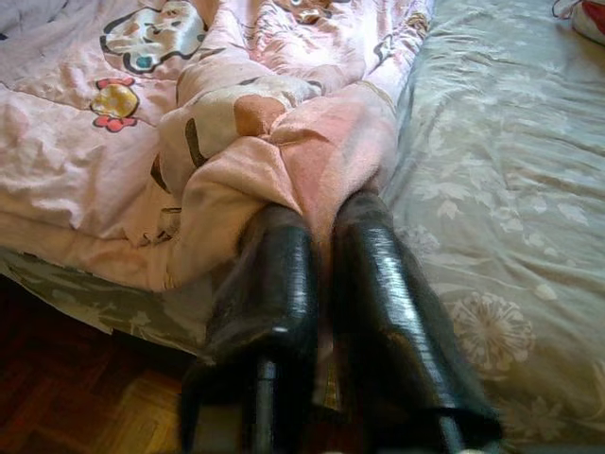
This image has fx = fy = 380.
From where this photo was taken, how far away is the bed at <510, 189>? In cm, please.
51.4
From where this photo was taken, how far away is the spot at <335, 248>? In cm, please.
7.1
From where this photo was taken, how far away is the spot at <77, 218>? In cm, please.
44.4
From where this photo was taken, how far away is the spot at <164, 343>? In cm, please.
60.4
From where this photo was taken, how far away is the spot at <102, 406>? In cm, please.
76.8
